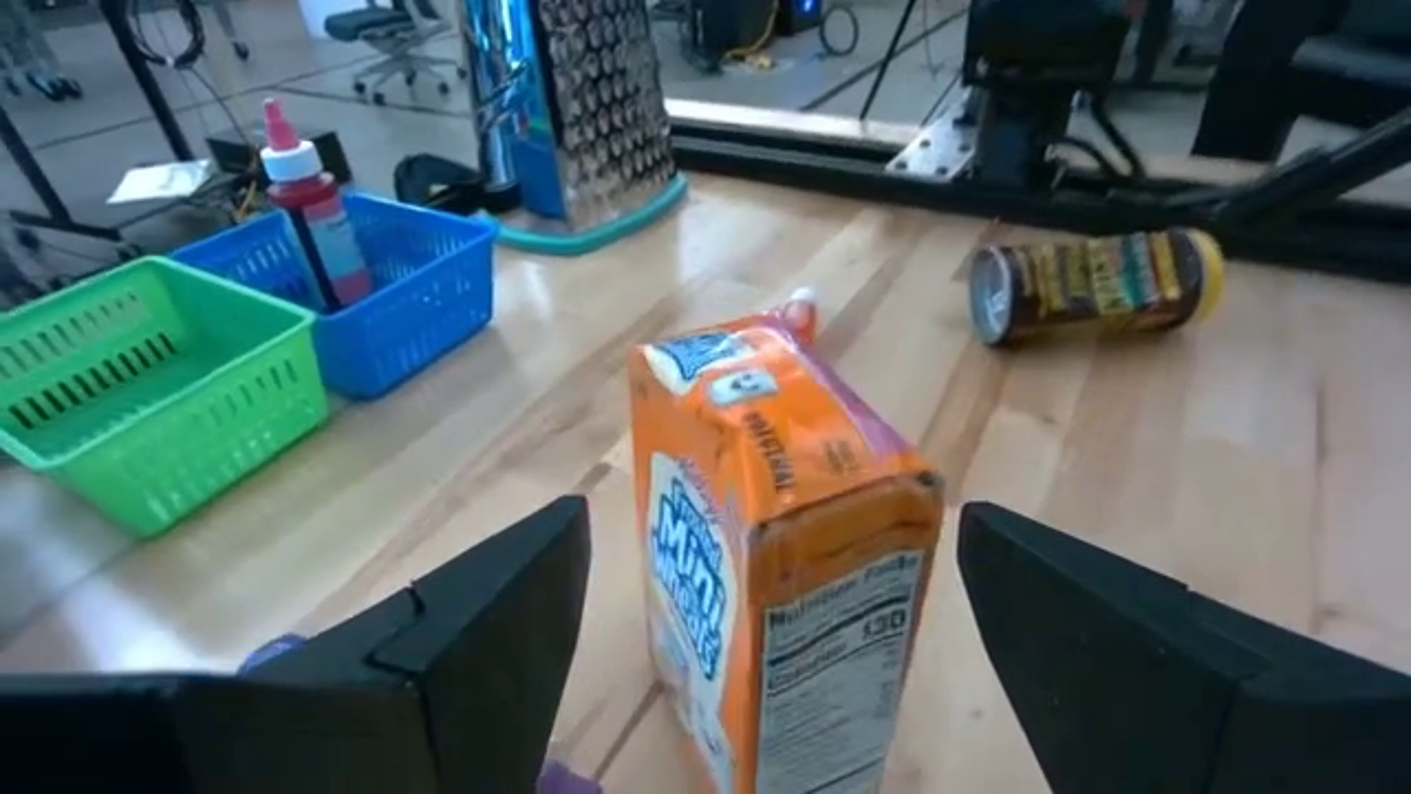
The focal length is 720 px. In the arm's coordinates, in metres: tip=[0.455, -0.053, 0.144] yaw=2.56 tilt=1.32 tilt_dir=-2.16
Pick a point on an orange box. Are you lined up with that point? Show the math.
Orange box: at (785, 486)
Spot straight below the gripper: (766, 644)
Error right in the image: about 0.003 m
Error up in the image: about 0.014 m
Image right, in the arm's axes = (cos(yaw), sin(yaw)) = (cos(2.56), sin(2.56)) = (-0.836, 0.549)
Image up, in the arm's axes = (-sin(yaw), cos(yaw)) = (-0.549, -0.836)
Move = error right * image right + error up * image up = 0.003 * (-0.836, 0.549) + 0.014 * (-0.549, -0.836) = (-0.010, -0.010) m
New position = tip + move = (0.455, -0.053) + (-0.010, -0.010) = (0.445, -0.063) m
Distance to move = sqrt((-0.010)^2 + (-0.010)^2) = 0.014 m
Lined up (within 0.02 m)? 0.014 < 0.02, so yes
